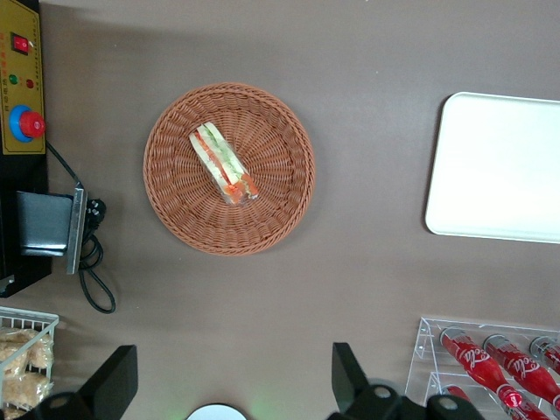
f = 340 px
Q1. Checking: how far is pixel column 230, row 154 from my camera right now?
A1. 56.4 cm

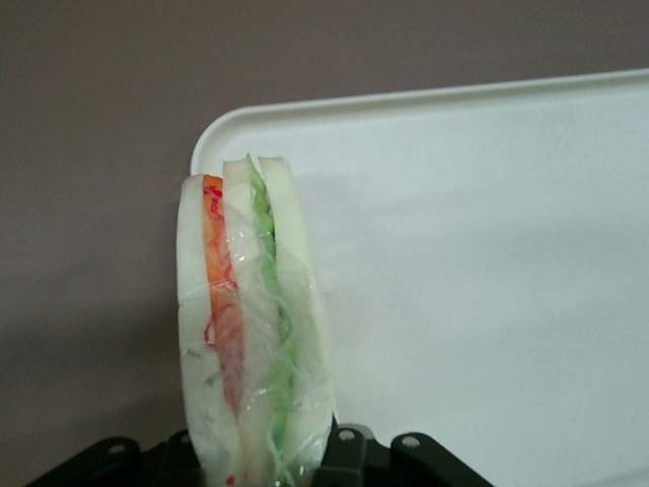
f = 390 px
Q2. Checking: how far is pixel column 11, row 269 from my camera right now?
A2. 20.0 cm

